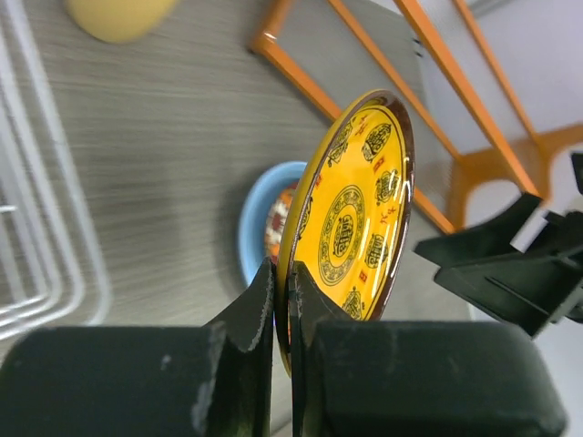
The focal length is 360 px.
> What is the distance between the camera and the spot at pixel (457, 274) in inches?
10.7
> What is the distance between the camera and the spot at pixel (490, 234) in inches?
13.2
> What is the distance between the camera and the spot at pixel (292, 76) in inches?
16.6
> What is the distance between the camera and the spot at pixel (215, 155) in inches?
14.3
> What is the distance between the camera and the spot at pixel (158, 197) in inches?
12.5
> What is the distance between the camera and the spot at pixel (73, 249) in inches?
10.6
